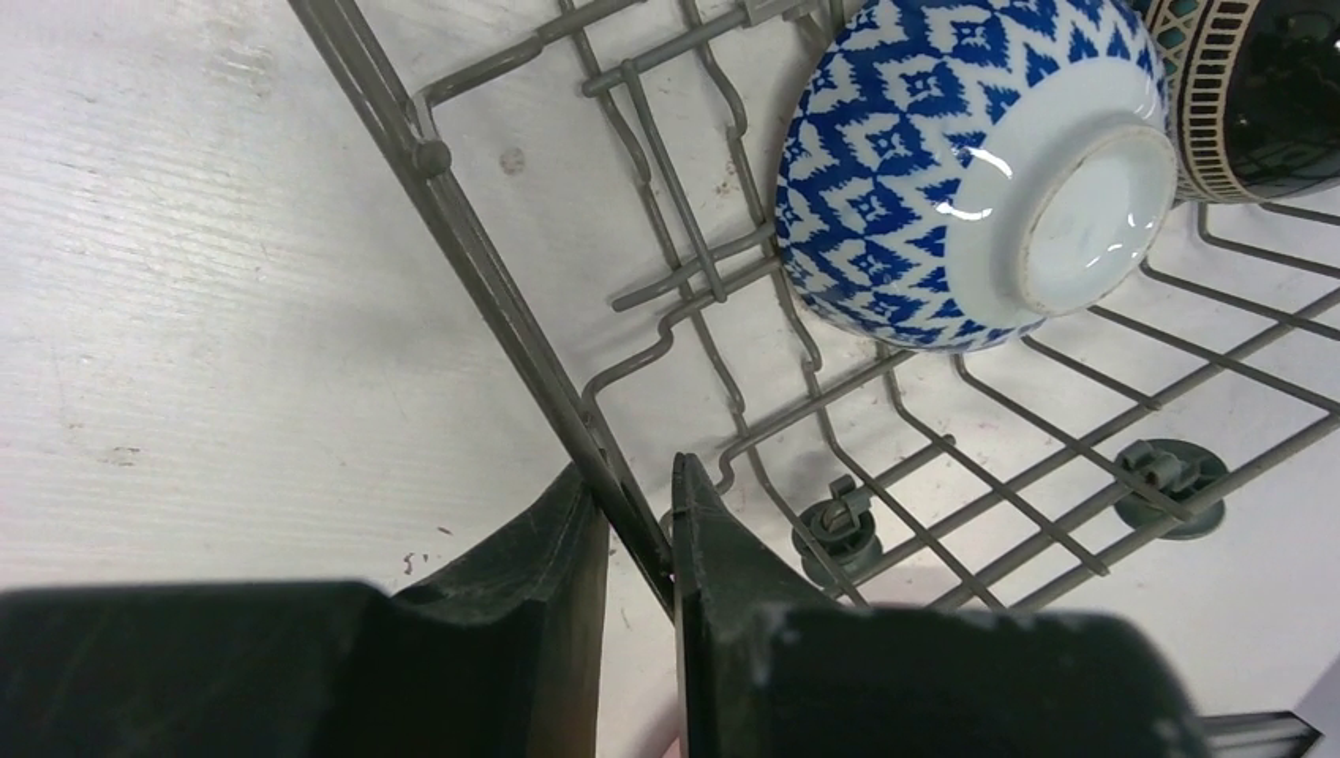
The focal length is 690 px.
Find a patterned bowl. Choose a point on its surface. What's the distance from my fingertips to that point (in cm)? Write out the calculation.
Where the fingertips would meet: at (642, 465), depth ≈ 14.9 cm
Patterned bowl: at (978, 177), depth ≈ 15.9 cm
Forward = object depth - fingertip depth = 15.9 - 14.9 = 1.0 cm
Right of the fingertips ≈ 7.8 cm
Down from the fingertips ≈ -6.6 cm
Distance = √(forward² + right² + down²) = √(1.0² + 7.8² + (-6.6)²) = 10.3 cm
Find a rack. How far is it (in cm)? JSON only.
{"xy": [691, 285], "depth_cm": 20.9}
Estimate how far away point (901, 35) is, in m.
0.163
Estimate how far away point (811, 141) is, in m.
0.179
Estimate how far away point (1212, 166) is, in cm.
20.8
